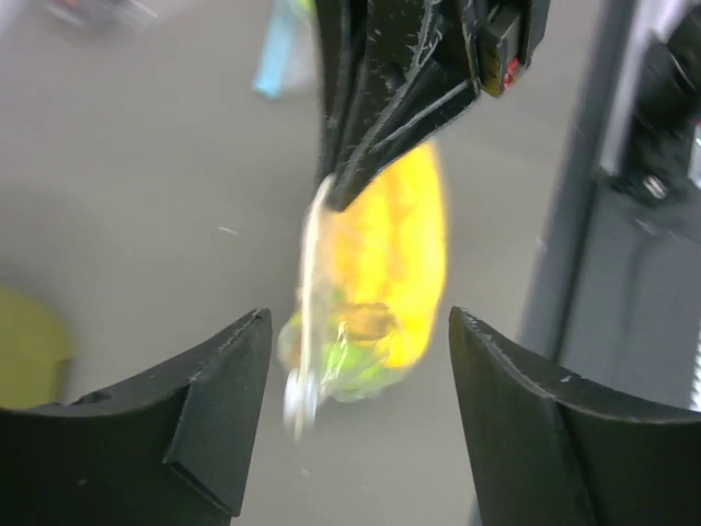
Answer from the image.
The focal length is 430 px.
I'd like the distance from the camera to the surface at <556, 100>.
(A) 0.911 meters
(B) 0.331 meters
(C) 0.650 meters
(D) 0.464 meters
D
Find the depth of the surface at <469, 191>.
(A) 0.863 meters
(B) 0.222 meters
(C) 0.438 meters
C
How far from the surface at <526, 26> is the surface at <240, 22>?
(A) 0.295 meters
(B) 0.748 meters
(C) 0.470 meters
C
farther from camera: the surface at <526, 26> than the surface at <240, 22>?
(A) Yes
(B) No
B
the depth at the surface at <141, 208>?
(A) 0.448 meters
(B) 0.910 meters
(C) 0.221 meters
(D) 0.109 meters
A
